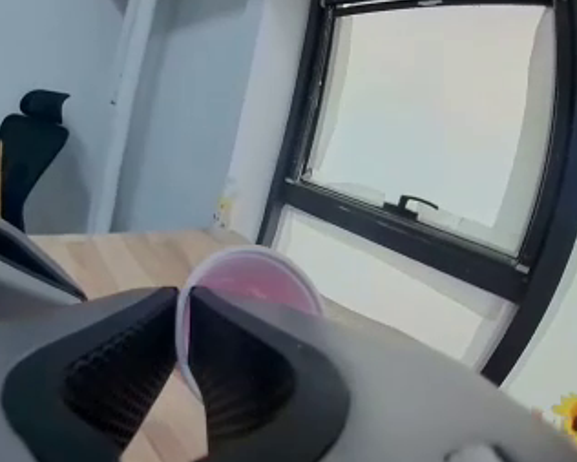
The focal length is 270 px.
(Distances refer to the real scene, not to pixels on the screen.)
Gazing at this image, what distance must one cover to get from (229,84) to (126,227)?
1082 mm

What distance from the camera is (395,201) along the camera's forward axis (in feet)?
3.24

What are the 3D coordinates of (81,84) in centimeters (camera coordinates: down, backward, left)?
(-81.2, -111.6, 116.3)

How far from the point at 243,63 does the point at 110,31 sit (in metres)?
1.08

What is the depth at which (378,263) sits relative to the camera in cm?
101.2

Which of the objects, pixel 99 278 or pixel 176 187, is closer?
pixel 99 278

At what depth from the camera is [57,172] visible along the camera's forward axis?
48.85 inches

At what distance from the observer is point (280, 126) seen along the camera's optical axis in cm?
103.0

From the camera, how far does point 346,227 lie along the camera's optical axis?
3.382 ft

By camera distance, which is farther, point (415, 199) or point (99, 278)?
point (415, 199)

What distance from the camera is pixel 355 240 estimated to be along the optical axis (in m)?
1.05

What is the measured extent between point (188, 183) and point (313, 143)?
0.53 metres

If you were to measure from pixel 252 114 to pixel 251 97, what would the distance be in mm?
59

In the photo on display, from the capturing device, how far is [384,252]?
0.99 m

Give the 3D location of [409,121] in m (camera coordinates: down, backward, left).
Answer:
(-0.337, -0.905, -0.424)

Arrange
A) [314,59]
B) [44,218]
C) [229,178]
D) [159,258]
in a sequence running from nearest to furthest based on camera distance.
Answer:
[159,258] → [229,178] → [314,59] → [44,218]

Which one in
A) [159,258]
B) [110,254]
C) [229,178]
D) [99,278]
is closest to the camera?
[99,278]

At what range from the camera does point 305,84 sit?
1.00m

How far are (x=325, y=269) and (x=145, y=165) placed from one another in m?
1.02

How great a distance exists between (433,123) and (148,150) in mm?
1266

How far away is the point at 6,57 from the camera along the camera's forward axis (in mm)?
718

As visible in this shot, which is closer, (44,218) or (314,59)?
(314,59)

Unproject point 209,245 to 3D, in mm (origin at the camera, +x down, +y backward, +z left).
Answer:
(49, -807, 228)
